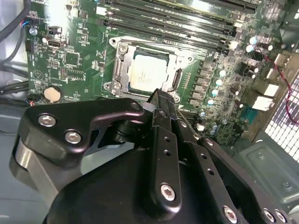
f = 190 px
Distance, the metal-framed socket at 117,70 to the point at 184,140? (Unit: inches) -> 5.8 inches
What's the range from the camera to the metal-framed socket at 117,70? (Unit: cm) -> 22.6 centimetres
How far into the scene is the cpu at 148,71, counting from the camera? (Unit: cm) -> 22.7 centimetres
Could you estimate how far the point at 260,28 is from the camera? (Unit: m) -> 0.219 metres
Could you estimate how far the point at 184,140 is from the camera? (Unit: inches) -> 4.3 inches
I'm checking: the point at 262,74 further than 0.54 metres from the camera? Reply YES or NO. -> NO
